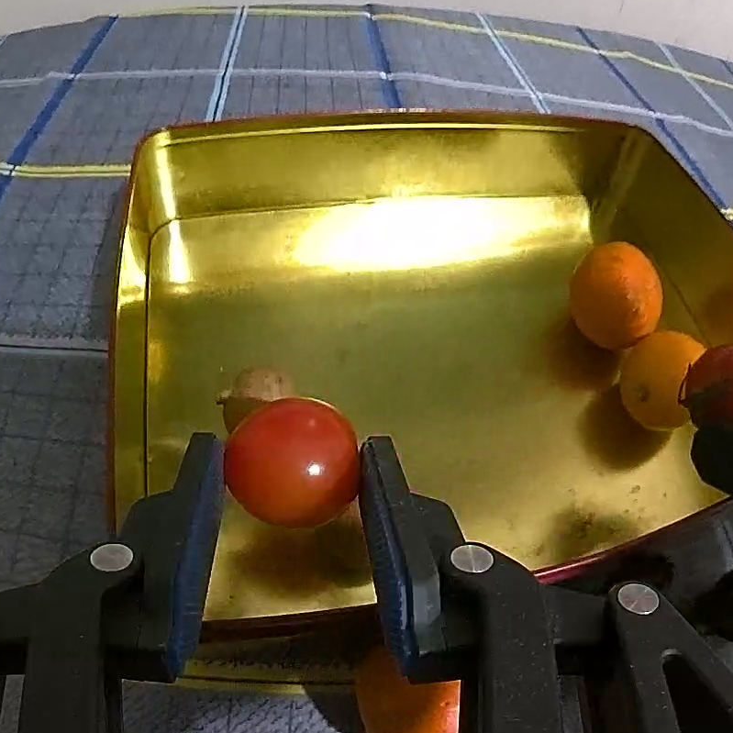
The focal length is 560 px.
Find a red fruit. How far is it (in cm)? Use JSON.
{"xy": [731, 384], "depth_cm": 11.3}
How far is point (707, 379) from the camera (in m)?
0.121
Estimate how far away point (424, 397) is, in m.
0.188
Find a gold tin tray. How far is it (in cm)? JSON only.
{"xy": [394, 260], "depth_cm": 23.0}
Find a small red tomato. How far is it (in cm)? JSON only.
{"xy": [293, 471], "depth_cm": 10.8}
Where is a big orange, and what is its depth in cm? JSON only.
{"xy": [614, 284], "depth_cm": 18.1}
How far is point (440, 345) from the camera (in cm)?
20.3
